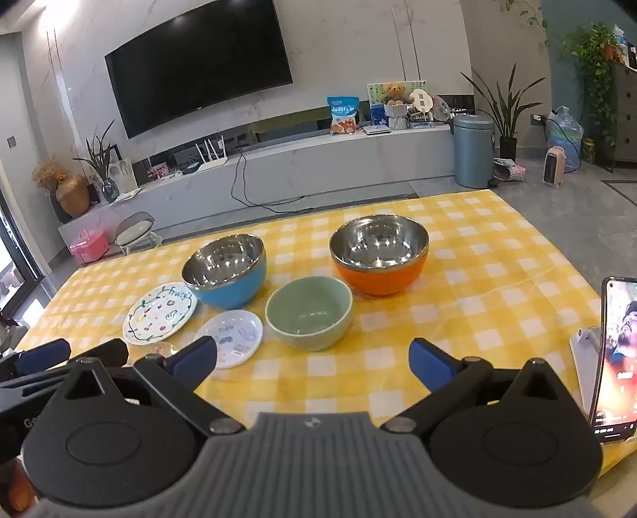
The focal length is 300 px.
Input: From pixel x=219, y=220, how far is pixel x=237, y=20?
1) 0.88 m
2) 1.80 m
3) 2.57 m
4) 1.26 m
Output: 4) 1.26 m
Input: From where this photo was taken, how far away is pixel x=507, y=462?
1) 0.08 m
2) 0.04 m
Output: 2) 0.04 m
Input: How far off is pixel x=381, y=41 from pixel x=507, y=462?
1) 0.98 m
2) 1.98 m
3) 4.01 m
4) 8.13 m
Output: 2) 1.98 m
